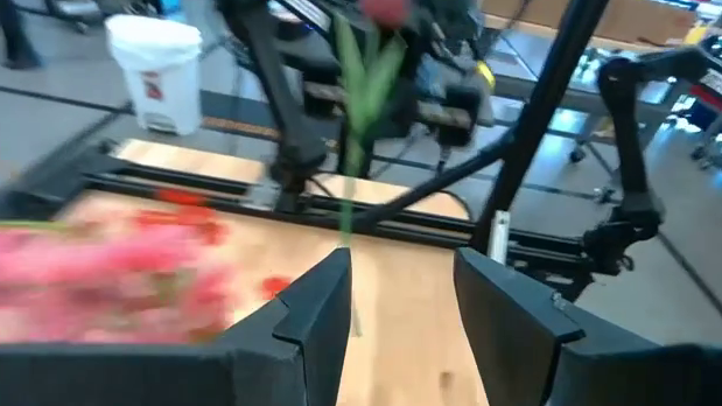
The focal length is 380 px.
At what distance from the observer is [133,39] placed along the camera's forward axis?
6.797ft

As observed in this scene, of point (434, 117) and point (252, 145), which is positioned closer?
point (434, 117)

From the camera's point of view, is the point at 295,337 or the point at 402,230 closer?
the point at 295,337

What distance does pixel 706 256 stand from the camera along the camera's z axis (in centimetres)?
223.0

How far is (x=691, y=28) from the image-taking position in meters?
2.199

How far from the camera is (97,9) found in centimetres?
378.4

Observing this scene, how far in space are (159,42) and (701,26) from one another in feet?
10.292

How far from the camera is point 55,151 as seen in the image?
2.190 metres

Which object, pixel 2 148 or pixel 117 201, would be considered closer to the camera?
pixel 117 201

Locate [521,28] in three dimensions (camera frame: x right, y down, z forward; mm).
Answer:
(849, -919, 1965)

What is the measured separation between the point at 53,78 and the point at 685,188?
194.55 inches

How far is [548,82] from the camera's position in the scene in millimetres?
496

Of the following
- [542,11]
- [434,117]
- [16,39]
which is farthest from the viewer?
[16,39]

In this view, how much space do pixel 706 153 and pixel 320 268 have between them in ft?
14.611

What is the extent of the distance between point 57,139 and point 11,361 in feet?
9.539

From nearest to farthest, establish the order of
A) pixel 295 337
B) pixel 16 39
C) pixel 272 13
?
pixel 295 337
pixel 272 13
pixel 16 39

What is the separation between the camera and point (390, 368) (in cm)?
50.9

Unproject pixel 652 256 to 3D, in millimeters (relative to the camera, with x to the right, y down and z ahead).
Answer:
(1718, 313, 2166)

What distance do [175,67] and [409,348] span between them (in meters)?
2.248

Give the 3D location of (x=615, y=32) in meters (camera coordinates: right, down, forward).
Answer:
(1.465, -0.984, 2.129)

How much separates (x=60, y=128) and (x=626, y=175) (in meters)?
2.936

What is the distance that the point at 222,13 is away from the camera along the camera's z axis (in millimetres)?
571

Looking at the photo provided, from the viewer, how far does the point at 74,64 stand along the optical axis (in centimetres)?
307.0
